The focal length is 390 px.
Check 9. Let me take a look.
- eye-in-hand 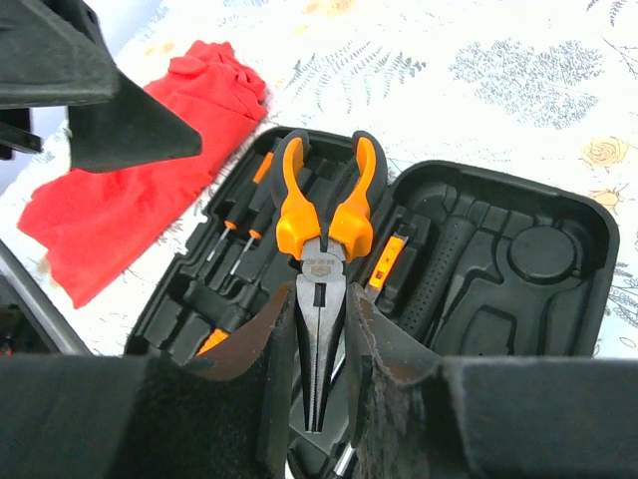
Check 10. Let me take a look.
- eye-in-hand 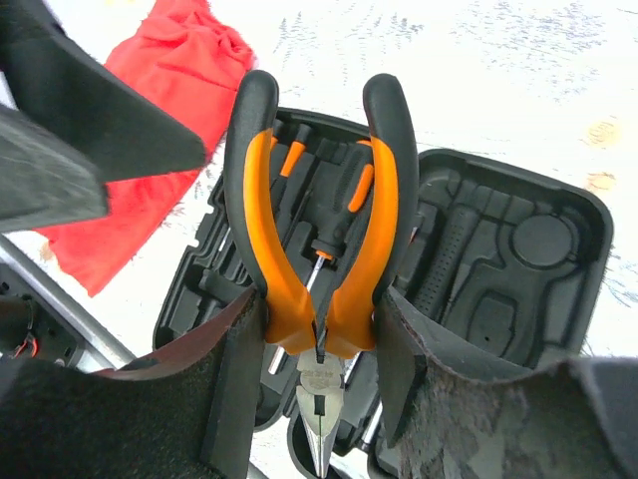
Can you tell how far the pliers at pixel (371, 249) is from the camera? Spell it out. Twelve centimetres.
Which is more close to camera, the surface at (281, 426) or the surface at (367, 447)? The surface at (367, 447).
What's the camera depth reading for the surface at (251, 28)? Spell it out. Forty-two centimetres.
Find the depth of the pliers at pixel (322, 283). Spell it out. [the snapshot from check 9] Fourteen centimetres.
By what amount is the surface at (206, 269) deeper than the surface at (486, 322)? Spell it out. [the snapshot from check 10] Ten centimetres.
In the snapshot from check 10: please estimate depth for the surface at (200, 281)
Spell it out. Thirty-six centimetres.
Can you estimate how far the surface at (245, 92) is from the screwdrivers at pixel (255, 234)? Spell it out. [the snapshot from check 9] Seventeen centimetres.
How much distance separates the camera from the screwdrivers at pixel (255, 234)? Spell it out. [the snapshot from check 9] Thirty-three centimetres.
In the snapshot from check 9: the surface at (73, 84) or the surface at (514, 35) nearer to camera The surface at (73, 84).
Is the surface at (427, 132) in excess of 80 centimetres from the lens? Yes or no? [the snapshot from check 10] No.
